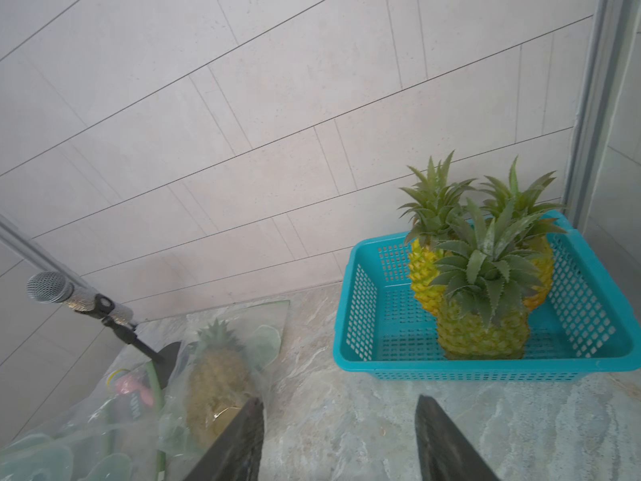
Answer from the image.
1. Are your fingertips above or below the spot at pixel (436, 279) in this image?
The fingertips appear below the spot at pixel (436, 279) in the image.
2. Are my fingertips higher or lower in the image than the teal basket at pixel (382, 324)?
In the image, the fingertips appear lower than the teal basket at pixel (382, 324).
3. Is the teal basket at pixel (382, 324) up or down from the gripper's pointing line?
You'd move down.
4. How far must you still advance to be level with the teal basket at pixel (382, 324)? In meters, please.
Something like 0.352 meters.
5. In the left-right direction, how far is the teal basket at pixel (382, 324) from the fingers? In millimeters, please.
About 81 millimeters to the right.
